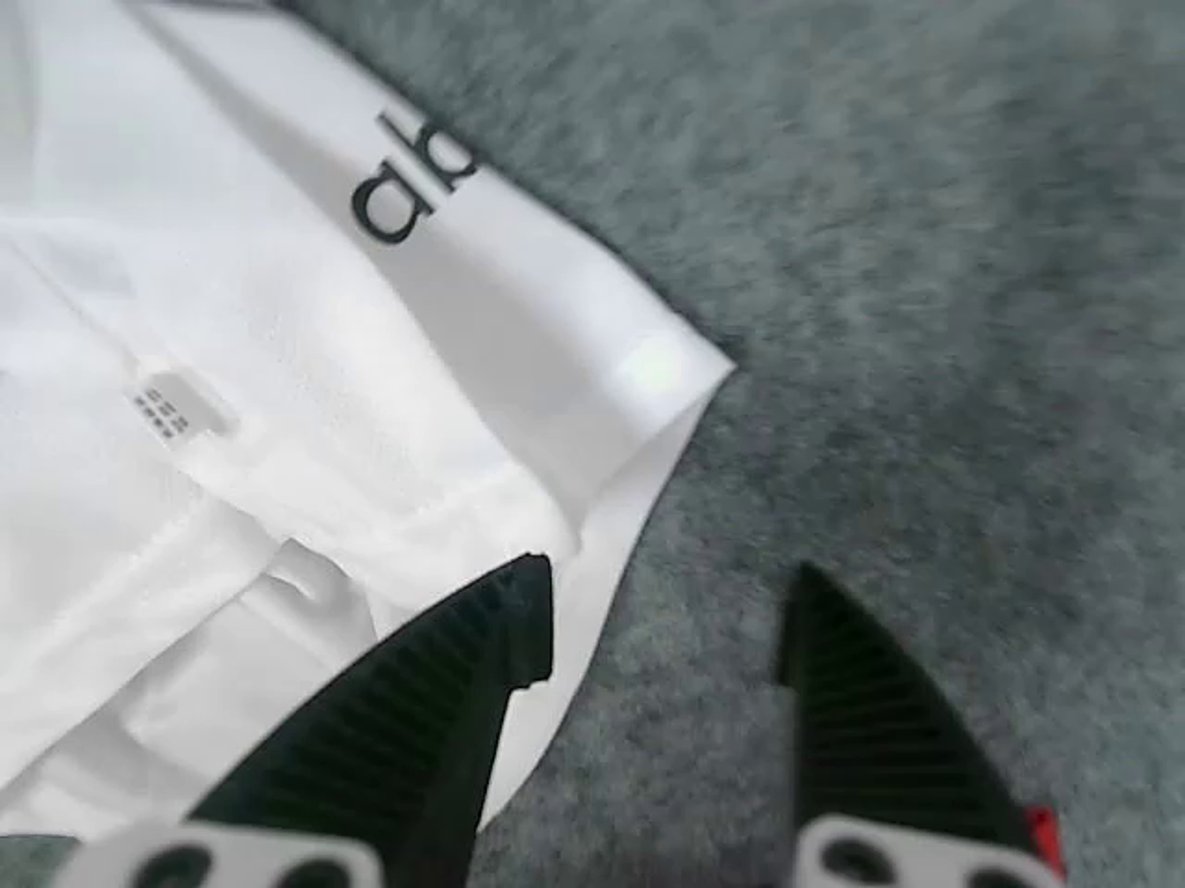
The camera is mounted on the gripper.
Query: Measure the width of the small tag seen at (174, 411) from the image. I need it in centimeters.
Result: 1.5
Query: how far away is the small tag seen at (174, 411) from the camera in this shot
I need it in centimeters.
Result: 17.1
